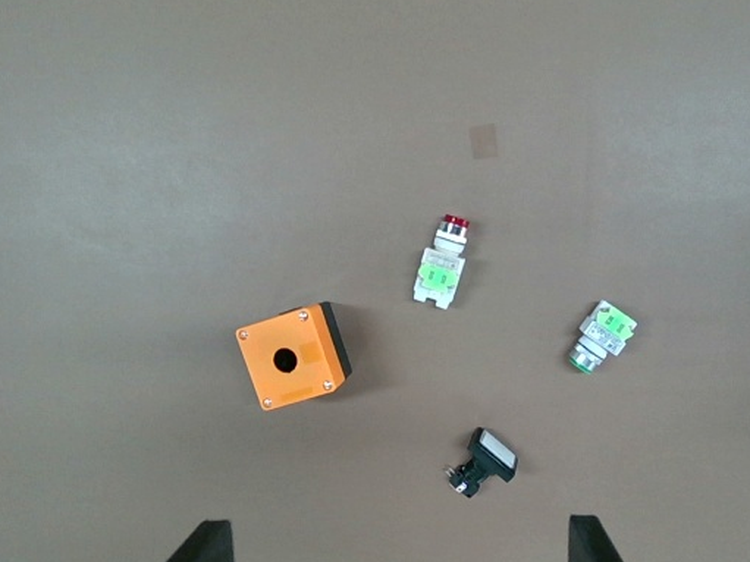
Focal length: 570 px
(1) Depth to the orange box at [294, 352], please. I need it in centimetres.
Solution: 49.0
(2) Relative to the claw's center line in the wrist camera, how far up or down is the orange box at [294, 352]? I need it in centimetres.
Solution: 0.2 up
(3) In which lateral direction, left or right, does the orange box at [294, 352] sit relative to the gripper?
Solution: left
